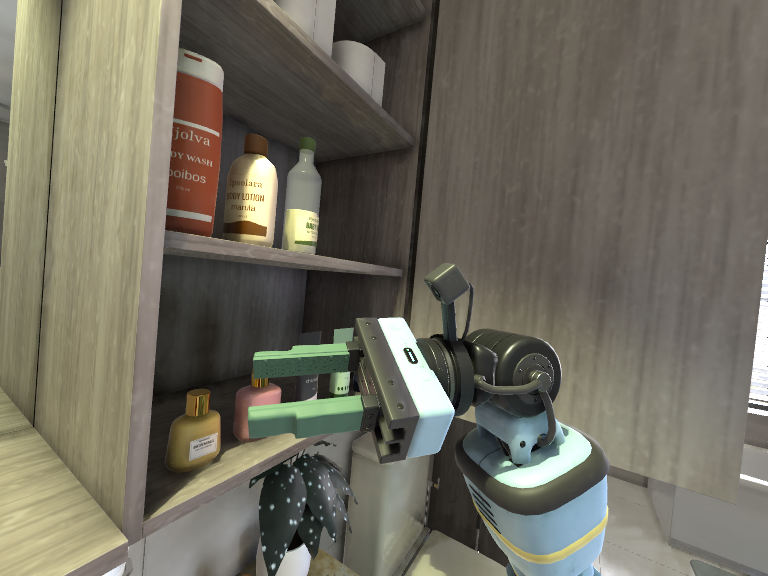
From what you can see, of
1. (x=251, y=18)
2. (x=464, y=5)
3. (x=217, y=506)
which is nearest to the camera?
(x=251, y=18)

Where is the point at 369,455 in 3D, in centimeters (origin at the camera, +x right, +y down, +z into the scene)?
(-4.7, 54.5, 102.3)

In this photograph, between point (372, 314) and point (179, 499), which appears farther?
point (372, 314)

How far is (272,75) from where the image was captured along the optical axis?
18.61 inches

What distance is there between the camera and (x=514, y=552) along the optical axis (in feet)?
0.875

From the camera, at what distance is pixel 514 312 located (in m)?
0.556

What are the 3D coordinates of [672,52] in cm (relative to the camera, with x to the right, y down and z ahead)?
(41.8, -34.1, 45.5)

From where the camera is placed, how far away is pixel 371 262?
72.4 cm

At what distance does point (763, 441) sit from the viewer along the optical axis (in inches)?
88.40

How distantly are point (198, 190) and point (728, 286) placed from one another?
2.197 feet

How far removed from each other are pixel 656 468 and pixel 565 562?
12.35 inches

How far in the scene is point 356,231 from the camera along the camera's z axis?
0.749m

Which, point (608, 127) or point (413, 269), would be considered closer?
point (608, 127)

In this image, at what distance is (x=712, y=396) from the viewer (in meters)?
0.423

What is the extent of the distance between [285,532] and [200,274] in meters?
0.500

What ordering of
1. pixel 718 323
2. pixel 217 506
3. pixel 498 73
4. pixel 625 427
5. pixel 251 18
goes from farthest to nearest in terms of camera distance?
pixel 217 506 > pixel 498 73 > pixel 625 427 > pixel 718 323 > pixel 251 18

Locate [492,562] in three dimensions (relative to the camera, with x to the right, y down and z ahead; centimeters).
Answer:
(39.8, 100.6, 115.3)

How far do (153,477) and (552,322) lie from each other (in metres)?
0.582

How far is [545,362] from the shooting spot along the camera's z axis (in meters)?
0.264

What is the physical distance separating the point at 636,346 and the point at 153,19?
26.79 inches

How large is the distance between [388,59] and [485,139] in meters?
0.325

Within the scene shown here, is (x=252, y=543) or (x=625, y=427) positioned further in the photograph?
(x=252, y=543)

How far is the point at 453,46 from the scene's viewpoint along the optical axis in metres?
0.631
